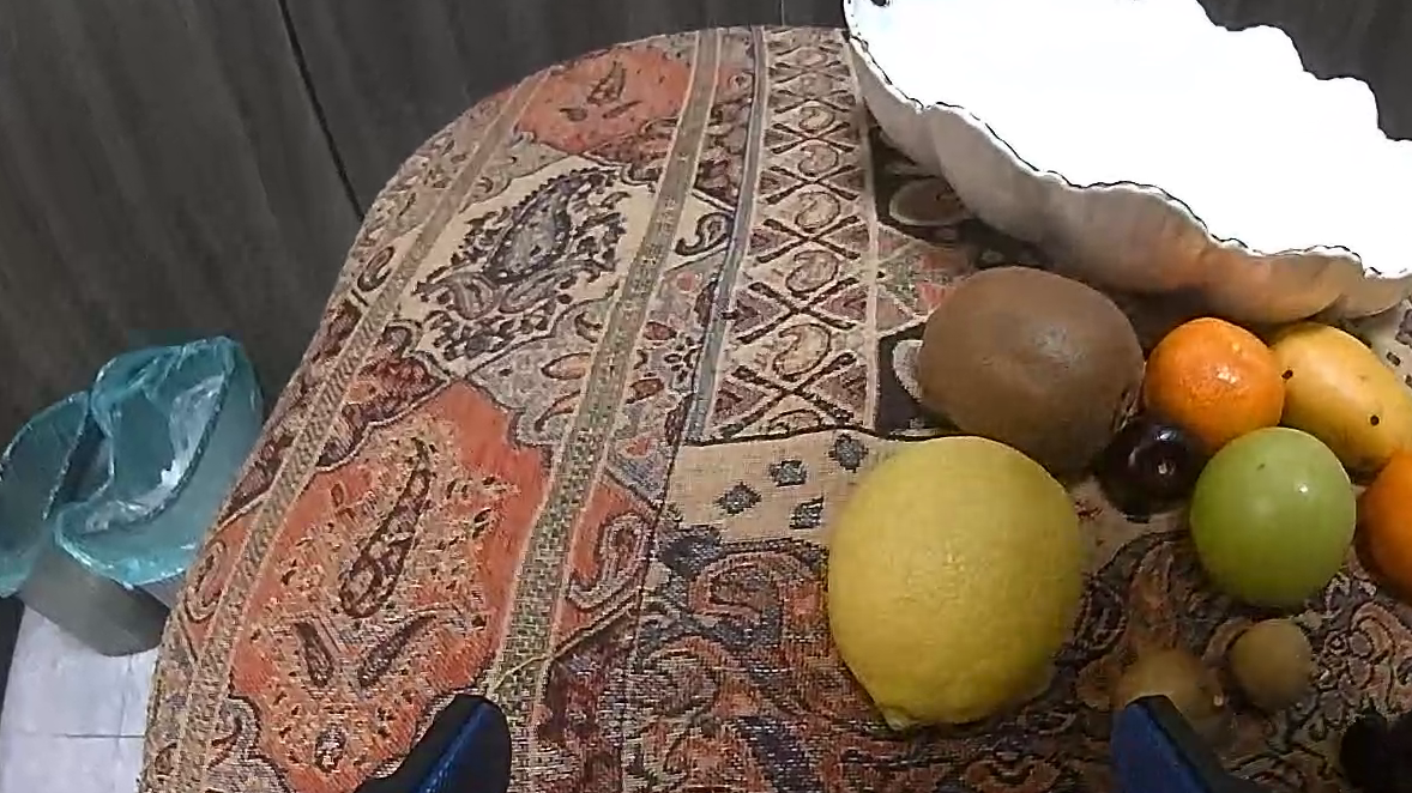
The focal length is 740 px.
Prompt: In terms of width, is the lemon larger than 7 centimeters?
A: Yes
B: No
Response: B

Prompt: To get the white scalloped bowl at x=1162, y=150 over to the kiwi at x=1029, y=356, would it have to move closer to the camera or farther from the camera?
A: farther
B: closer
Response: B

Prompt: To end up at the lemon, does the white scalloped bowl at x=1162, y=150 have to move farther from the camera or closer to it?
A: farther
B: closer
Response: B

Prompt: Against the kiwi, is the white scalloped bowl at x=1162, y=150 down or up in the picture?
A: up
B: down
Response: A

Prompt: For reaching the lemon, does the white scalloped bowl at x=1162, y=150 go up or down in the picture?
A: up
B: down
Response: B

